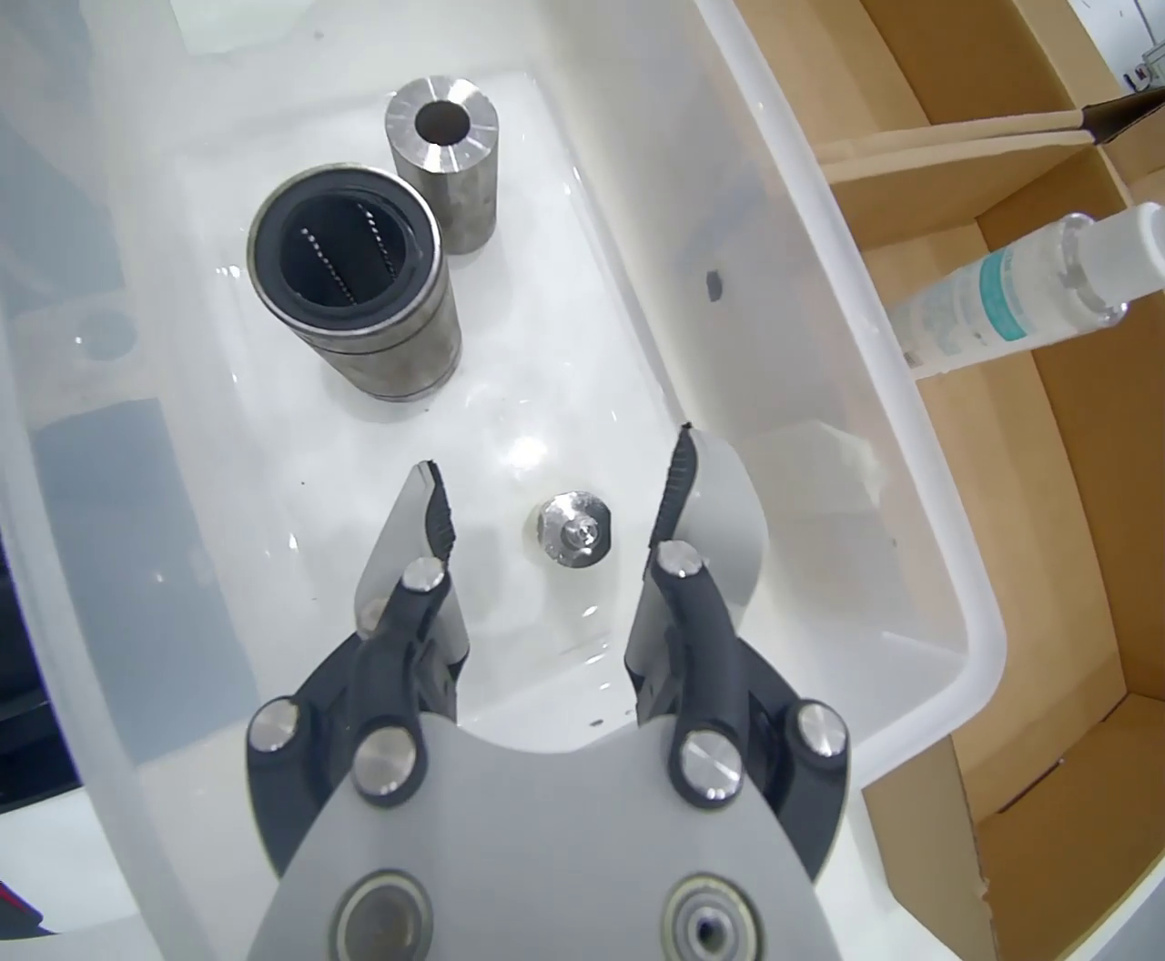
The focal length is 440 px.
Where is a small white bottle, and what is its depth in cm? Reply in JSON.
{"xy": [1020, 293], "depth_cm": 12.9}
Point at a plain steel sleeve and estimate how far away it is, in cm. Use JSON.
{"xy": [446, 165], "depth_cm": 14.3}
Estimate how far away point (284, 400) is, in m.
0.178
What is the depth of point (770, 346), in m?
0.136
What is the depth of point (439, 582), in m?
0.087
